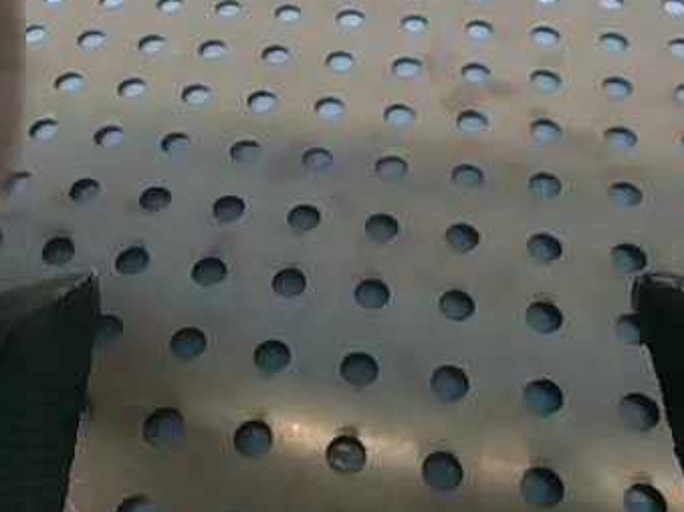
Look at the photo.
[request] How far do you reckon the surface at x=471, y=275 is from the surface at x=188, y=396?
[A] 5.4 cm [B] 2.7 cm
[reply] [A]
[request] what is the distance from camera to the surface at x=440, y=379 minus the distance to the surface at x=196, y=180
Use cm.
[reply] -2.3 cm
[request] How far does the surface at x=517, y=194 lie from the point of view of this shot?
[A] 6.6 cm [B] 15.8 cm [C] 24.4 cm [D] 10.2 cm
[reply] [B]
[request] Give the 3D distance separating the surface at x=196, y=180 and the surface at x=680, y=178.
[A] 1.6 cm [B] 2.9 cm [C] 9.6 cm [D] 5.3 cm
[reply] [C]
